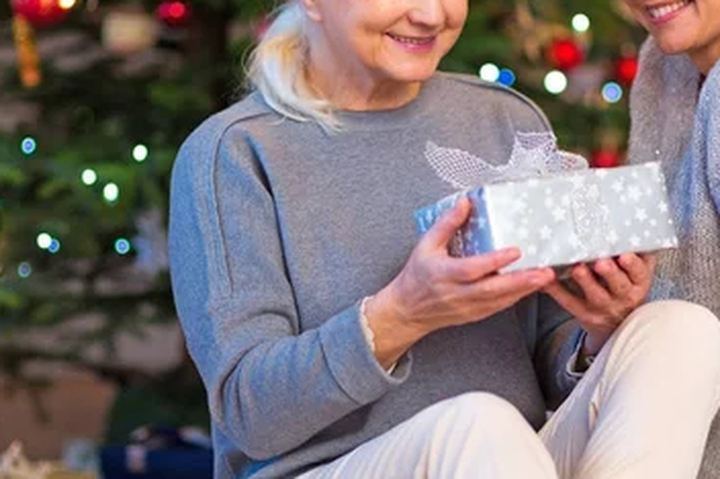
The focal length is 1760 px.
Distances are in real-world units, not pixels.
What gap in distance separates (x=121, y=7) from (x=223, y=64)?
59 cm

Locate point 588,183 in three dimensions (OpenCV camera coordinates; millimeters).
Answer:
(208, -51, 1593)

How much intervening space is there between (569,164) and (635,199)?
0.13 meters

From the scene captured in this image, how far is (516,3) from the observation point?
9.90ft

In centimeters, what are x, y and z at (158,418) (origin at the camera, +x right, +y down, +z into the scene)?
(-38, 34, 338)

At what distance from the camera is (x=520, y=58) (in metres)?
3.13

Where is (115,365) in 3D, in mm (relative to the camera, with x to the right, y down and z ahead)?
(-488, 251, 3554)

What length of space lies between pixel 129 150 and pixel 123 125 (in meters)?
0.17

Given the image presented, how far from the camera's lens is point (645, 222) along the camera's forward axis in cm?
162

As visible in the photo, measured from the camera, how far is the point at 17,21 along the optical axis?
9.88 ft

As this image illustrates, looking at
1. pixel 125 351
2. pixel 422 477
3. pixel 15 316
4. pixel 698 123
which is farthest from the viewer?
pixel 125 351

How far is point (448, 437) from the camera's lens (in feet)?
4.91

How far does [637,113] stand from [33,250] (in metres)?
1.49

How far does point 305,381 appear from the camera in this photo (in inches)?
63.4

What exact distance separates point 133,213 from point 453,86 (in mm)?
1286

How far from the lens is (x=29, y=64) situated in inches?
120

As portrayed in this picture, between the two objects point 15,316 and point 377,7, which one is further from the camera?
point 15,316

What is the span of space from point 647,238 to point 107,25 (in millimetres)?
1602

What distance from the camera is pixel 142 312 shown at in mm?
3363

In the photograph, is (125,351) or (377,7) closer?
(377,7)

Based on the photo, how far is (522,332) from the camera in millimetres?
1867

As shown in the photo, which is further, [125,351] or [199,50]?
[125,351]

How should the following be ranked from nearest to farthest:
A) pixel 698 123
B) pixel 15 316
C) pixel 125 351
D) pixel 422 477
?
pixel 422 477 → pixel 698 123 → pixel 15 316 → pixel 125 351
